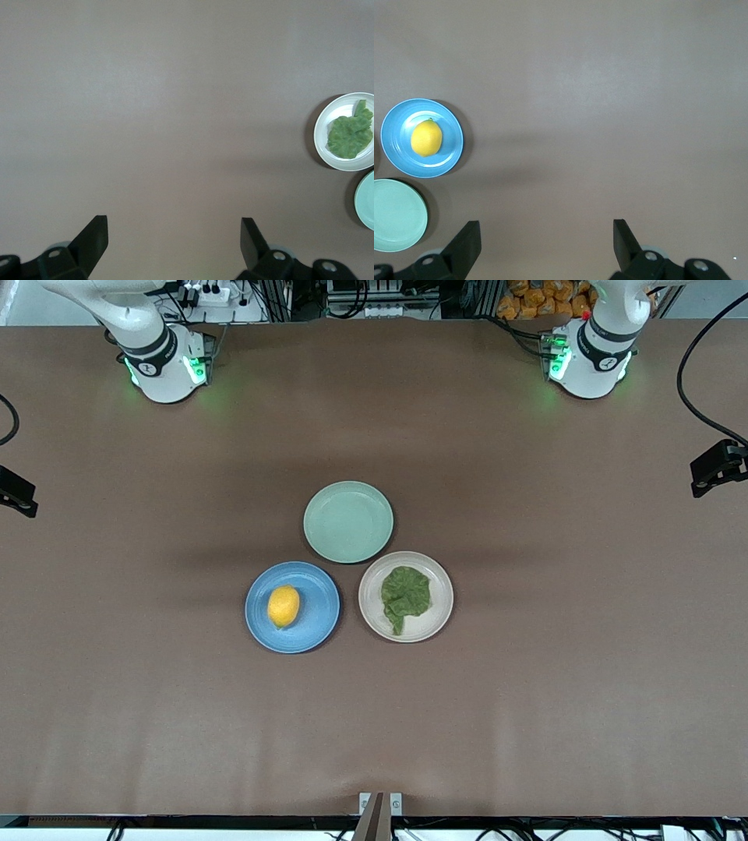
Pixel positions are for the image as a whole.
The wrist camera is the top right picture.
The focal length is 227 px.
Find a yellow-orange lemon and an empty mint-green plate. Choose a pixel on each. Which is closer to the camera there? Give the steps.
Yellow-orange lemon: at (426, 137), depth ≈ 51.2 cm
Empty mint-green plate: at (398, 215), depth ≈ 59.0 cm
Compare the depths: 51.2 < 59.0
Answer: yellow-orange lemon
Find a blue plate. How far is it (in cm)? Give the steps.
Location: (398, 145)
Opposite edges: (380, 138), (463, 138)
Size in pixels = 463 - 380 = 83 px
Actual size ≈ 20.0 cm
Depth = focal length · actual size / size in pixels = 227 · 20.0 / 83 = 54.7 cm
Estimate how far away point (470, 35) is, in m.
0.542
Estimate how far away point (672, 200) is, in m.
0.611
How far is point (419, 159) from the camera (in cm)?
57.1
